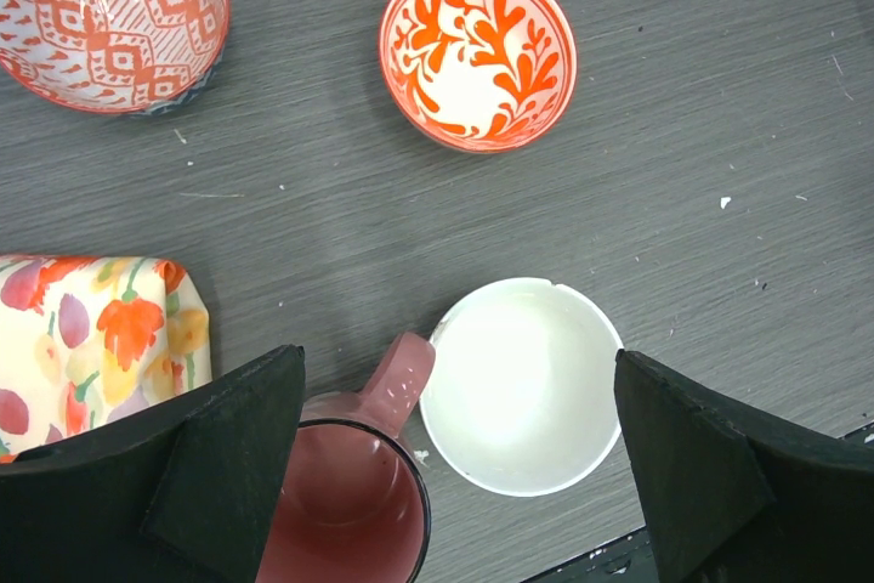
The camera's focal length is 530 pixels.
Would the centre of the photo get closer to the patterned bowl at (108, 55) if the patterned bowl at (108, 55) were nudged slightly rightward?
yes
From the camera's view, to sweep the pink cup away from the gripper, do you sweep to the right?
no
From the camera's view, if a tape measure were pulled out from the pink cup to reach the gripper, which way would it extend, left or right?
right
